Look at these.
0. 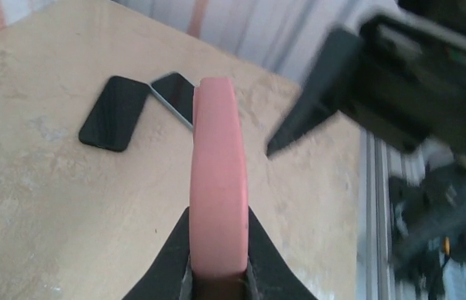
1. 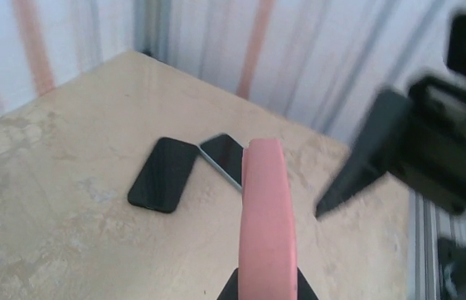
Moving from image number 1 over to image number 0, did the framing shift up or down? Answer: Down
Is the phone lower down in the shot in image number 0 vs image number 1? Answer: No
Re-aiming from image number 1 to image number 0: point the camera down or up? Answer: Down
